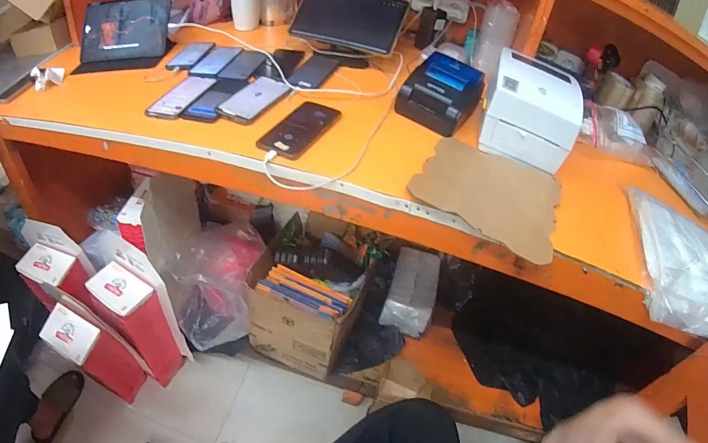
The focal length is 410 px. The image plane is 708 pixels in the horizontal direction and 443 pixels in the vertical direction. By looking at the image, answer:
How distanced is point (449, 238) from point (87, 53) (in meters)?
1.066

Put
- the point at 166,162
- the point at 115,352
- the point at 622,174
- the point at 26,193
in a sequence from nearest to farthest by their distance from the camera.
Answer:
the point at 166,162
the point at 622,174
the point at 26,193
the point at 115,352

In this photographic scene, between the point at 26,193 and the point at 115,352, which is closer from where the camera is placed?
the point at 26,193

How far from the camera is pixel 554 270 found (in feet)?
1.988

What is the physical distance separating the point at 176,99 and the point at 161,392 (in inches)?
36.46

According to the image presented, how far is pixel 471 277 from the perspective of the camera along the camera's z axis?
136.8 centimetres

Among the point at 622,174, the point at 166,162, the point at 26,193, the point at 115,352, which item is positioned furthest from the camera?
the point at 115,352

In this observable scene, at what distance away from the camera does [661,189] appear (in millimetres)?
874

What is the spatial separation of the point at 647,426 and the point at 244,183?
2.197 ft

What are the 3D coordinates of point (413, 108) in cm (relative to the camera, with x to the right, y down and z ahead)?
(11.6, -21.9, 77.4)

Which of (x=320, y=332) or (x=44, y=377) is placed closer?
(x=320, y=332)

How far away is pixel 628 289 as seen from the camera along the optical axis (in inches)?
23.07

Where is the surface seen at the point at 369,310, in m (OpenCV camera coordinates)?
(0.050, 0.282, 1.289)

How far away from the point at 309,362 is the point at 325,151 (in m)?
0.618

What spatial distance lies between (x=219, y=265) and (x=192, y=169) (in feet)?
1.542

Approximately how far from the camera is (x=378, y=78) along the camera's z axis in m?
0.910

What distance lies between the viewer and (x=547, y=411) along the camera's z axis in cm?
114.7

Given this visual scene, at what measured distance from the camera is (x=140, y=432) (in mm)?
1047

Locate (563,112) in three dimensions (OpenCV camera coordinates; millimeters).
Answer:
(374, -205, 652)

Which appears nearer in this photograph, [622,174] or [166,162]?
[166,162]

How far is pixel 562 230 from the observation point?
2.081ft

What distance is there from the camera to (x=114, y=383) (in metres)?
1.055

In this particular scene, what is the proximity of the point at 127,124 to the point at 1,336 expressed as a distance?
1.496ft
